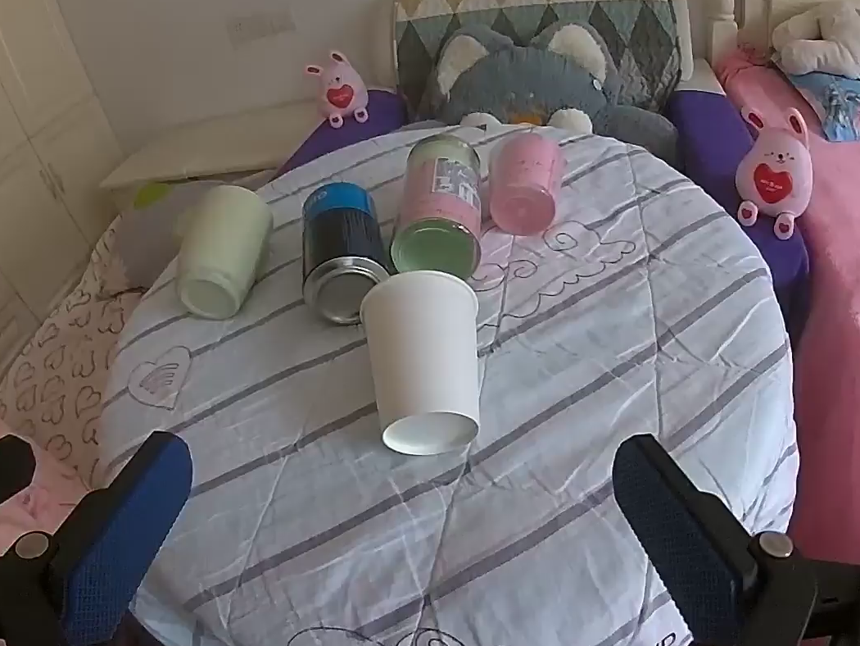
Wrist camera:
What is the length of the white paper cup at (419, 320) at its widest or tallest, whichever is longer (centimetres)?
around 10.4 cm
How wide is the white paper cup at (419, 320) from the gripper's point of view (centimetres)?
Just about 5.8 cm.
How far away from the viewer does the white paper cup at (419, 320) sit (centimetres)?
Around 27.5 cm.
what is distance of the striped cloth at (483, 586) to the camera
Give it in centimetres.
Depth: 21.1 cm.
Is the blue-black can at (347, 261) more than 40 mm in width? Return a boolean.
True
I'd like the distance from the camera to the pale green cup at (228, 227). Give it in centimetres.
40.9 cm, roughly.
